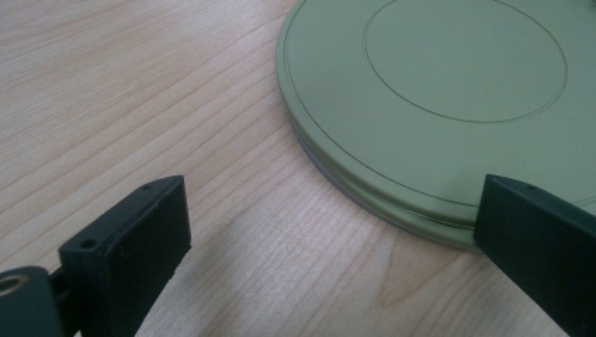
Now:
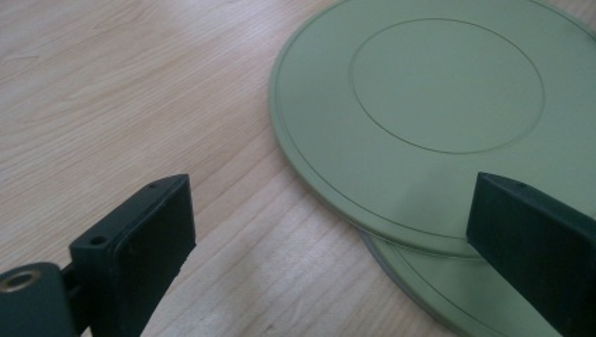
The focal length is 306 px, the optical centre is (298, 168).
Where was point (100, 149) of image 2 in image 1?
[55, 69]
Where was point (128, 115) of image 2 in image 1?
[86, 42]
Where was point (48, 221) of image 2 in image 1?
out of view
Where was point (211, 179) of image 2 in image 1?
[162, 94]
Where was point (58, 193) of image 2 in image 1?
[8, 105]
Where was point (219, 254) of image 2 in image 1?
[163, 156]
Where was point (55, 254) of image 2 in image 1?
[0, 157]
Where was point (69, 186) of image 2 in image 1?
[20, 99]
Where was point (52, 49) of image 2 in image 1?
out of view
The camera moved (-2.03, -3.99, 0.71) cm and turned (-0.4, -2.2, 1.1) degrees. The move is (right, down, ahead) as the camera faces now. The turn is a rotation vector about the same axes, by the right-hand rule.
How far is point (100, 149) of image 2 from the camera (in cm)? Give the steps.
Same point in image 1: (55, 69)
Lens distortion: small
Corrected for the turn = (55, 69) rotated by (0.4, 2.2, -1.1) degrees = (71, 74)
Disparity in y = 74 - 149 = -75 px
Pixels from centre = 74 - 168 = -94 px
Depth = (focal length · move down - pixels from centre · move ahead) / disparity = (306 · (-3.99) - (-94) · 0.71) / (-75) = (-1220.94 - (-66.74)) / (-75) = -1154.2 / (-75) = 15.4 cm
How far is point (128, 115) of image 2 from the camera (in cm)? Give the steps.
Same point in image 1: (86, 42)
Lens distortion: small
Corrected for the turn = (86, 42) rotated by (0.4, 2.2, -1.1) degrees = (100, 47)
Disparity in y = 47 - 115 = -68 px
Pixels from centre = 47 - 168 = -121 px
Depth = (focal length · move down - pixels from centre · move ahead) / disparity = (306 · (-3.99) - (-121) · 0.71) / (-68) = (-1220.94 - (-85.91)) / (-68) = -1135.03 / (-68) = 16.7 cm
